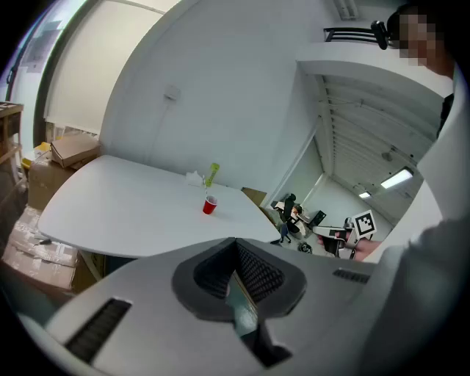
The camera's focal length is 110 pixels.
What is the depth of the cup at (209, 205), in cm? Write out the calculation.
Real span ≈ 9.3 cm
Edges: (207, 214), (213, 196)
Apparent span = √((213 - 207)² + (214 - 196)²) = 19 px
Distance from the camera = focal length × real span / apparent span = 110 × 9.3 / 19 = 53.8 cm
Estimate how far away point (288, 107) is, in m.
1.055
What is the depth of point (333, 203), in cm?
403.7
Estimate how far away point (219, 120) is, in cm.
78.2
